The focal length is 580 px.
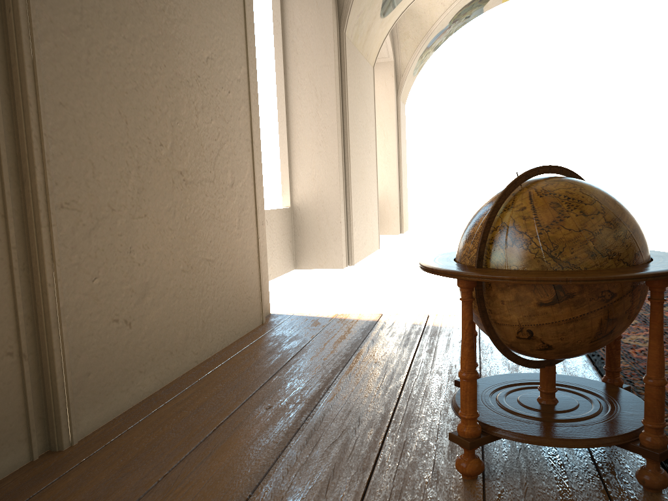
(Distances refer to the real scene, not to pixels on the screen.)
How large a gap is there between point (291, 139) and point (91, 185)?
280 inches

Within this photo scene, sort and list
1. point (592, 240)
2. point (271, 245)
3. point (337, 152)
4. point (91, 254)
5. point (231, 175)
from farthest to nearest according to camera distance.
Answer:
point (337, 152)
point (271, 245)
point (231, 175)
point (91, 254)
point (592, 240)

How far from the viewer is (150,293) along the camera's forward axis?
407 centimetres

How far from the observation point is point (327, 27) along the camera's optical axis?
9937 mm

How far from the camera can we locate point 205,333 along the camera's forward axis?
488 cm

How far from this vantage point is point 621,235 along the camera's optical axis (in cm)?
251

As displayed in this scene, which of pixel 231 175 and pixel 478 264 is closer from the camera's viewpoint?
pixel 478 264

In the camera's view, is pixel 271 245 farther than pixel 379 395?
Yes

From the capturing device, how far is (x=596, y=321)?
2.52 meters

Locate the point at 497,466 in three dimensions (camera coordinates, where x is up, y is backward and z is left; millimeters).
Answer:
(-992, -2804, -792)

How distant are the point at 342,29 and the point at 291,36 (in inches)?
36.3

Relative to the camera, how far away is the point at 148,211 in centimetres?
406

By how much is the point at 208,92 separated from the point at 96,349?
253 cm

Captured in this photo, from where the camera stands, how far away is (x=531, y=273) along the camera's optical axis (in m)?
2.42

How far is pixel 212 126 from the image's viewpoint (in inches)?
200

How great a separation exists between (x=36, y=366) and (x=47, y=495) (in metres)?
0.73

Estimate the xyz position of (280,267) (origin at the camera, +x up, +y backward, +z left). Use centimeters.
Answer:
(-9, -981, 91)

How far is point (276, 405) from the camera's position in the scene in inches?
148

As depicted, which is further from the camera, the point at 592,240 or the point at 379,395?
the point at 379,395

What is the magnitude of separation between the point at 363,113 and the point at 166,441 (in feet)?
32.2

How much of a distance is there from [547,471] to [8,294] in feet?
9.20

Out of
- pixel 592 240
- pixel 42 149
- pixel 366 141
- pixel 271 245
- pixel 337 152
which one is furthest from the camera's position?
pixel 366 141

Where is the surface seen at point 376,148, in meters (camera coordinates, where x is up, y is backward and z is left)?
(2.65, -13.50, -0.98)
